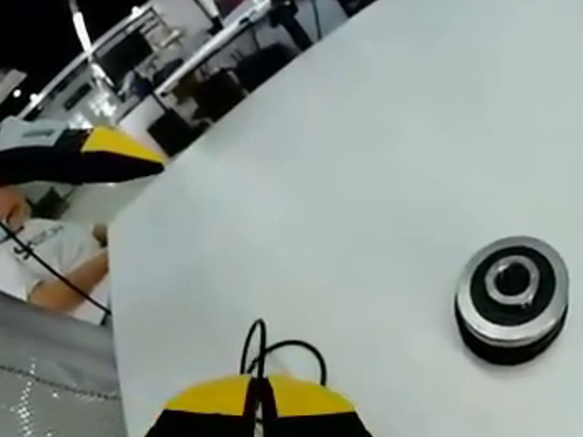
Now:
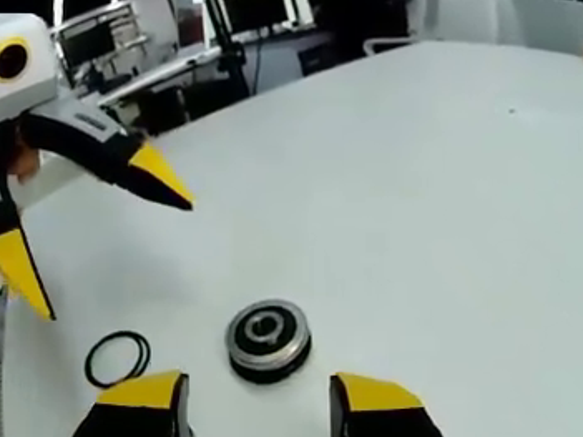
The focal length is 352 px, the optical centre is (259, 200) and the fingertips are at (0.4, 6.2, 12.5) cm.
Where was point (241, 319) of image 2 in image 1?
[476, 270]
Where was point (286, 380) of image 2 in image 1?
[542, 355]
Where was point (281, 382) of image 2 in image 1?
[536, 359]
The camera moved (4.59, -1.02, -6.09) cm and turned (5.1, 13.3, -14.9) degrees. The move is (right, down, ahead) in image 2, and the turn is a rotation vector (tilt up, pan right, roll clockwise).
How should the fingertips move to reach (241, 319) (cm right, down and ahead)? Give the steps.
Same point in image 1: (476, 270)
Lens distortion: too large to triangulate
Estimated depth ≈ 17.3 cm
Right of the camera ≈ -0.9 cm
Down from the camera ≈ 6.1 cm
Offset = (right, down, depth) − fingertips = (-0.9, 6.1, 17.3) − (0.4, 6.2, 12.5) = (-1.3, -0.1, 4.8) cm
Between the fingers? no
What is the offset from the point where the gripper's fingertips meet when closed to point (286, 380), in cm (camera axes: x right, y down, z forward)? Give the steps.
Same point in image 1: (542, 355)
Lens distortion: too large to triangulate
Estimated depth ≈ 15.5 cm
Right of the camera ≈ 1.3 cm
Down from the camera ≈ 8.8 cm
Offset = (right, down, depth) − fingertips = (1.3, 8.8, 15.5) − (0.4, 6.2, 12.5) = (0.9, 2.6, 3.0) cm
Between the fingers? no
